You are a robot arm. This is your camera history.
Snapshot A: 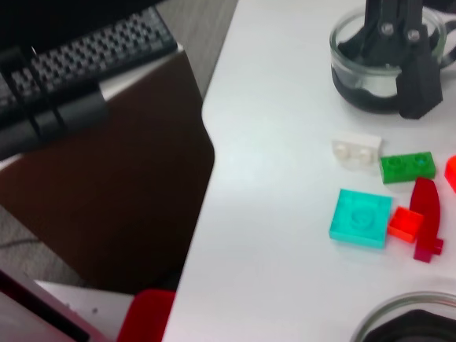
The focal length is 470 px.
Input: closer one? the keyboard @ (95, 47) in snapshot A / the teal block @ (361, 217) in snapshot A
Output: The teal block.
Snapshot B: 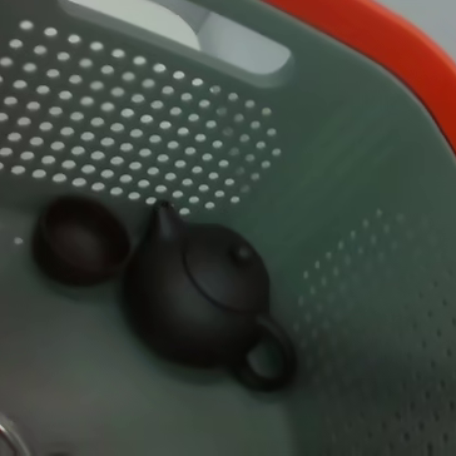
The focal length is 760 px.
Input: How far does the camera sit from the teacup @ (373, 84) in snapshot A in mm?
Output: Roughly 308 mm.
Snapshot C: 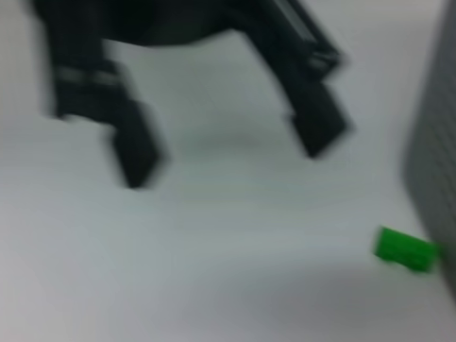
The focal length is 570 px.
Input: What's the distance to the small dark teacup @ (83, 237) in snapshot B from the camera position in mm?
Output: Roughly 381 mm.
